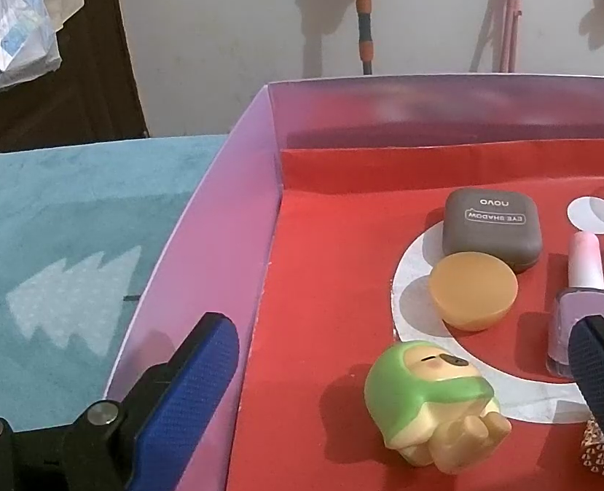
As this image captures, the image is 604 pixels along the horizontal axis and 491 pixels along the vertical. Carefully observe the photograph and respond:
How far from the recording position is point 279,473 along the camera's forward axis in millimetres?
142

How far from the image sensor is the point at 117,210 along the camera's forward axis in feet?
0.948

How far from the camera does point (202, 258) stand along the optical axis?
160 mm

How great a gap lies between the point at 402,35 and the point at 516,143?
959 millimetres

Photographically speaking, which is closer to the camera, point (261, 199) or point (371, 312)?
point (371, 312)

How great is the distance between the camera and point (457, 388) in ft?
0.396

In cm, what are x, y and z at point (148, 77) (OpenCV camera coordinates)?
(-48.2, -48.0, 123.2)

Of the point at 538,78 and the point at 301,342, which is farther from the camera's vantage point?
the point at 538,78

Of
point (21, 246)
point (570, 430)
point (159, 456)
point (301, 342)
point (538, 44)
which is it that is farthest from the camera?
point (538, 44)

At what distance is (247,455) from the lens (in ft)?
0.488

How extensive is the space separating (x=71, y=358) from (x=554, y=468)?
0.693ft

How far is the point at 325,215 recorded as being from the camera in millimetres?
247

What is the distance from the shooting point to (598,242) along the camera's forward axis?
0.184 meters

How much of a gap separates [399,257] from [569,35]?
1141 mm

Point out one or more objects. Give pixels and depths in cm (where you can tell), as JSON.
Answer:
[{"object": "purple box", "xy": [200, 241], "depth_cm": 16.0}, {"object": "lilac nail polish", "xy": [586, 306]}, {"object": "orange lid", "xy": [473, 288], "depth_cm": 17.5}, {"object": "grey eye-shadow case", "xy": [492, 227], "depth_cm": 19.6}, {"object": "green-hooded figurine", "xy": [433, 402], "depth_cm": 11.9}]

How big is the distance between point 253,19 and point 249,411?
1.130m

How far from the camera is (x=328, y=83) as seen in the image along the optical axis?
0.771 feet

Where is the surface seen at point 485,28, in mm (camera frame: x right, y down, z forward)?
(459, -564, 993)
